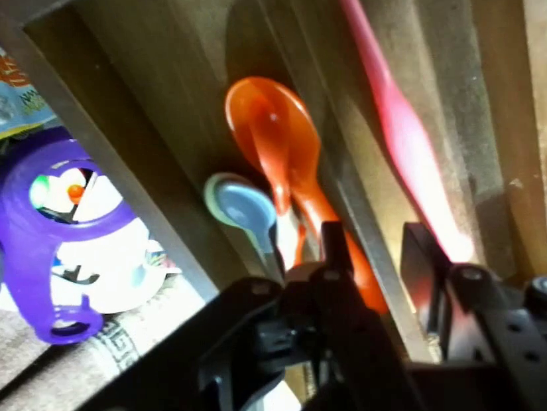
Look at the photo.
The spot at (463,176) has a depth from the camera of 226 mm.
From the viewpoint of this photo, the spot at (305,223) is 222 mm away.
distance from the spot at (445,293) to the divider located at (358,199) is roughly 55 mm
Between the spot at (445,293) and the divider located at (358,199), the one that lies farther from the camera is the divider located at (358,199).
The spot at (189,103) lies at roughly 194 mm from the camera.
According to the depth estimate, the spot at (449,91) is 200 mm from the camera.
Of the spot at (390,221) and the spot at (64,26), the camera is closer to the spot at (64,26).
